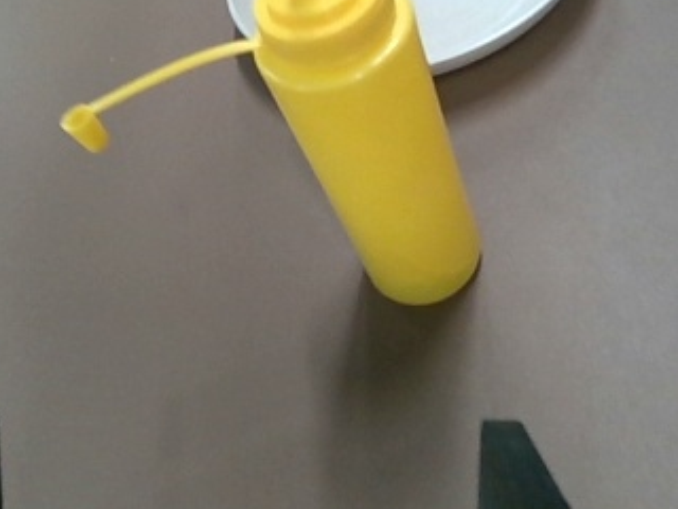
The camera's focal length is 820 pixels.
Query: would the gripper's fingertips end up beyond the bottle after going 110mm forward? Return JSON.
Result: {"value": true}
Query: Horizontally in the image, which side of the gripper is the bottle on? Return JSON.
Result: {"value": "right"}
